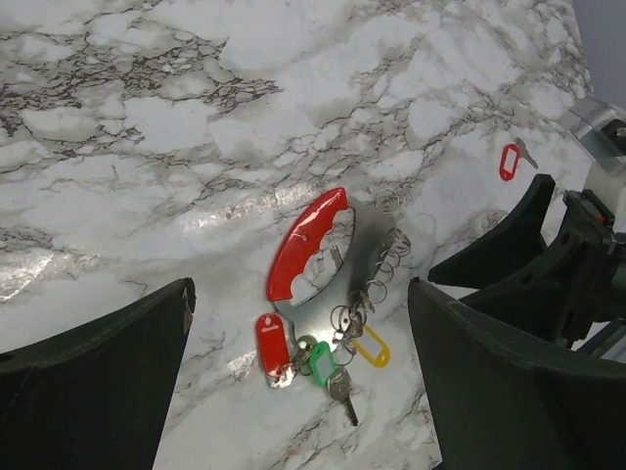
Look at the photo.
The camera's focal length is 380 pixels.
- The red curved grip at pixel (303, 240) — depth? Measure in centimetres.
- 31.9 cm
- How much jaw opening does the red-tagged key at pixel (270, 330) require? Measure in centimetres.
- 2.2 cm
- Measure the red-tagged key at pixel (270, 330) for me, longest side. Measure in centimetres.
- 4.9 cm
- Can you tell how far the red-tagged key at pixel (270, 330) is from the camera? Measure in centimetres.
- 29.7 cm
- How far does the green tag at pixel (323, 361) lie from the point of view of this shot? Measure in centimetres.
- 31.0 cm
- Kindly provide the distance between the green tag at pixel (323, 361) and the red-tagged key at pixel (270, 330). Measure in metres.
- 0.052 m
